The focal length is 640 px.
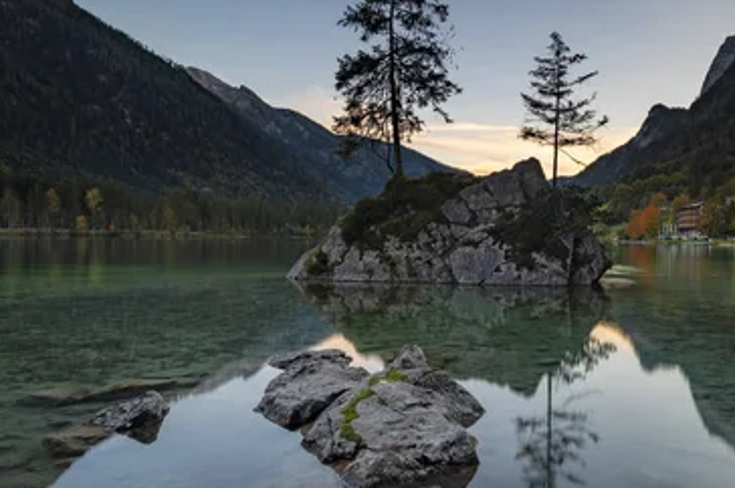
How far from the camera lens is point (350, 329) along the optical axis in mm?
27102

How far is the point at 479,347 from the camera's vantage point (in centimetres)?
2266

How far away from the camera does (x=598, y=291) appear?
1689 inches

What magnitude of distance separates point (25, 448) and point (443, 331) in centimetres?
1688

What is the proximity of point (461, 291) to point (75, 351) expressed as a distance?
27.3 metres

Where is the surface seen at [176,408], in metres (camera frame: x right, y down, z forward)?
(-4.42, 3.87, 15.30)

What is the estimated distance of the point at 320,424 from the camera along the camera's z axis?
13.0 metres

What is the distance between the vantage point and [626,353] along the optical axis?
69.2ft

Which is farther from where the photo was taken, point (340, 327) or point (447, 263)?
point (447, 263)

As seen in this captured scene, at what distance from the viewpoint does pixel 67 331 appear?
25.8 m

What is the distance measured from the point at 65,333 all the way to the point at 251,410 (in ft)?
43.6

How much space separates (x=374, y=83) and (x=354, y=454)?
44.8 m

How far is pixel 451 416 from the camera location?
1335cm

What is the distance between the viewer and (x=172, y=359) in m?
20.7

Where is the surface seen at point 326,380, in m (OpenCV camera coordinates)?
(-0.97, 3.35, 15.67)

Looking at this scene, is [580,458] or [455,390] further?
[455,390]

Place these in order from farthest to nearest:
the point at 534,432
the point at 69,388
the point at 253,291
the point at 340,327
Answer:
the point at 253,291, the point at 340,327, the point at 69,388, the point at 534,432

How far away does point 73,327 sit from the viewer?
1054 inches

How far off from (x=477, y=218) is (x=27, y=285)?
31.8 metres

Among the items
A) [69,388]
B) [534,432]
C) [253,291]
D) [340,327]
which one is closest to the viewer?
[534,432]

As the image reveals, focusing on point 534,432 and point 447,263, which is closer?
point 534,432

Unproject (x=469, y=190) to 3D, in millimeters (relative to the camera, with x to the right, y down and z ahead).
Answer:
(8074, -4154, 49561)

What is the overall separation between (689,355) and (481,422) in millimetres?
10675
